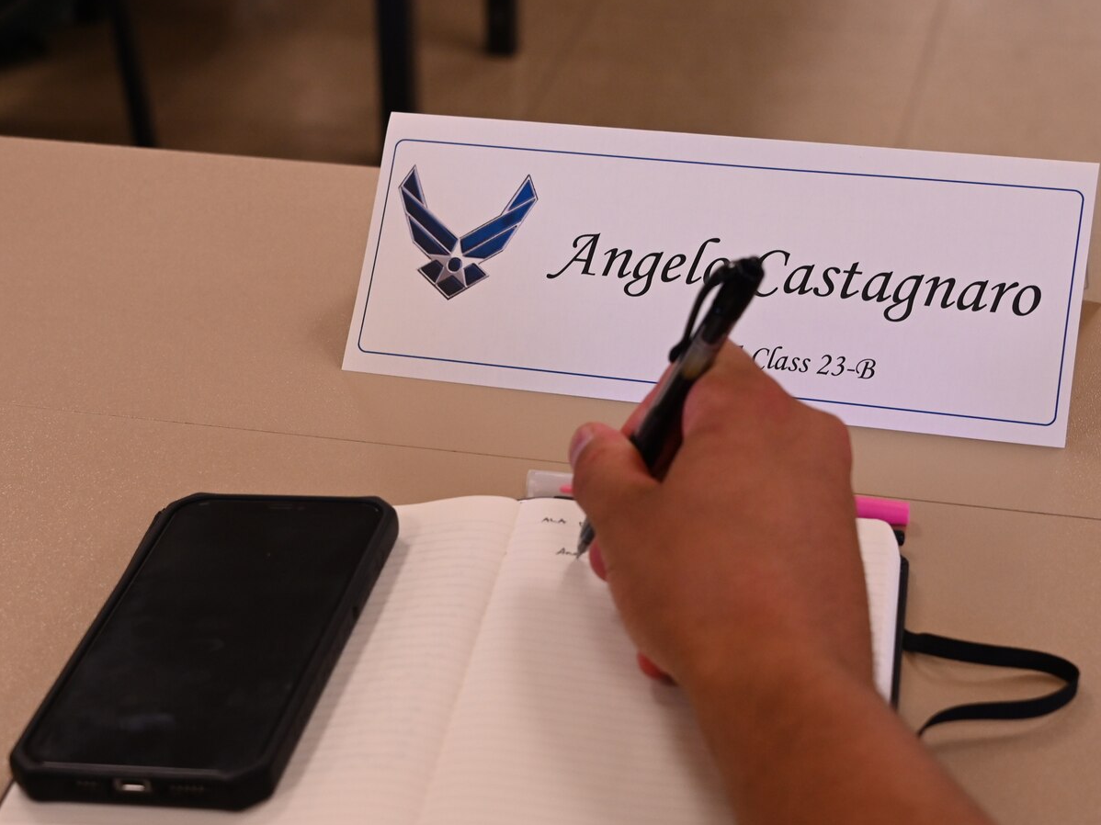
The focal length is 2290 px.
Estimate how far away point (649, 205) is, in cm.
91.2
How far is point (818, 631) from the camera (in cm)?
71.0
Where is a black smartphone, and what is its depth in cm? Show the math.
Pixel: (206, 652)
Endpoints: (59, 799), (364, 498)
Apparent span = √((364 − 59)² + (799 − 498)²) = 429 px
Physical span ≈ 14.3 cm
Distance from the camera = focal length × physical span ÷ apparent span = 2290 × 14.3 ÷ 429 = 76.3 cm
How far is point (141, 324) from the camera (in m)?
0.967
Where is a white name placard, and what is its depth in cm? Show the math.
Pixel: (686, 204)
Endpoints: (371, 237), (1077, 298)
Apparent span = √((1077 − 371)² + (298 − 237)²) = 709 px
Physical span ≈ 28.0 cm
Distance from the camera = focal length × physical span ÷ apparent span = 2290 × 28.0 ÷ 709 = 90.4 cm
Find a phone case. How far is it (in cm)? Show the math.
Pixel: (202, 781)
Endpoints: (40, 799), (397, 531)
Apparent span = √((397 − 40)² + (799 − 531)²) = 446 px
Physical span ≈ 14.1 cm
Distance from the camera = focal length × physical span ÷ apparent span = 2290 × 14.1 ÷ 446 = 72.4 cm
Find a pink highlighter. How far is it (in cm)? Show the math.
Pixel: (860, 507)
Endpoints: (529, 474), (908, 511)
Apparent span = √((908 − 529)² + (511 − 474)²) = 381 px
Physical span ≈ 13.9 cm
Distance from the camera = focal length × physical span ÷ apparent span = 2290 × 13.9 ÷ 381 = 83.5 cm
